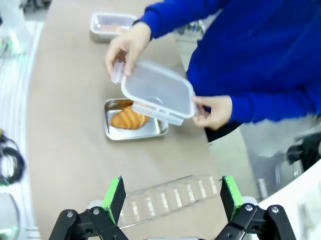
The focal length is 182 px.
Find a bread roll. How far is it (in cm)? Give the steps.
Pixel: (128, 120)
Edge pixels: (117, 113), (140, 127)
Apparent size = √((140 - 117)² + (127 - 113)²) = 27 px
True size ≈ 8.0 cm
Depth = focal length · true size / apparent size = 182 · 8.0 / 27 = 53.9 cm
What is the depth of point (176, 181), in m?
0.541
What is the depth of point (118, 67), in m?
0.412
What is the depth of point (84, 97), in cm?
54.7
